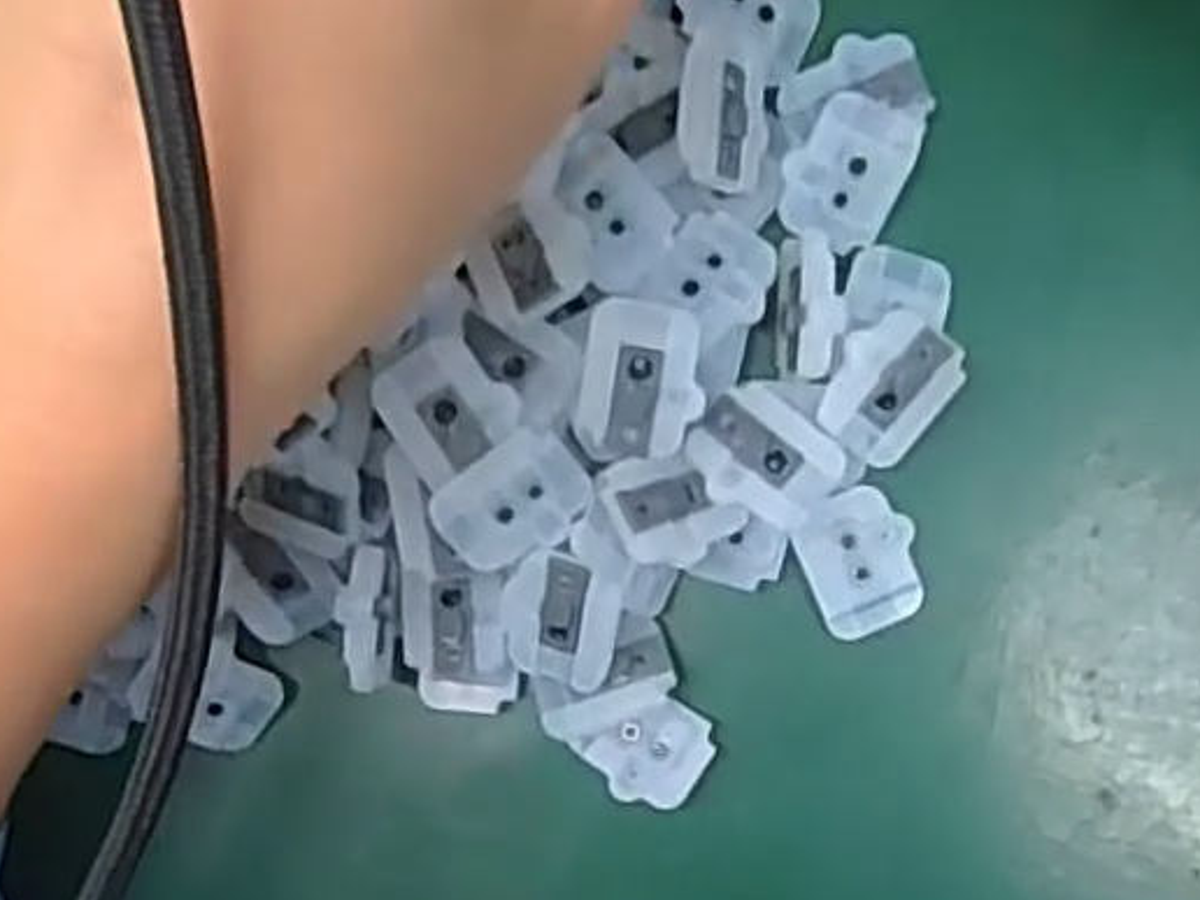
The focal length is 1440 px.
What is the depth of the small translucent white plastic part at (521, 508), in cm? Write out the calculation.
Edge pixels: (451, 551), (575, 456)
Real size ≈ 2.2 cm
Size in the image = √((575 − 451)² + (551 − 456)²) = 156 px
Distance = focal length × real size / size in the image = 1440 × 2.2 / 156 = 20.3 cm
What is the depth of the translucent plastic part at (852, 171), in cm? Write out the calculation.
Edge pixels: (893, 106), (832, 250)
Real size ≈ 2.3 cm
Size in the image = √((893 − 832)² + (250 − 106)²) = 156 px
Distance = focal length × real size / size in the image = 1440 × 2.3 / 156 = 21.2 cm
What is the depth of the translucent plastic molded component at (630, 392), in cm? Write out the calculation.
Edge pixels: (637, 299), (637, 460)
Real size ≈ 2.3 cm
Size in the image = 460 − 299 = 161 px
Distance = focal length × real size / size in the image = 1440 × 2.3 / 161 = 20.6 cm
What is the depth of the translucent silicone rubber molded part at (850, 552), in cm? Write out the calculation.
Edge pixels: (830, 496), (890, 628)
Real size ≈ 2.2 cm
Size in the image = √((890 − 830)² + (628 − 496)²) = 145 px
Distance = focal length × real size / size in the image = 1440 × 2.2 / 145 = 21.8 cm
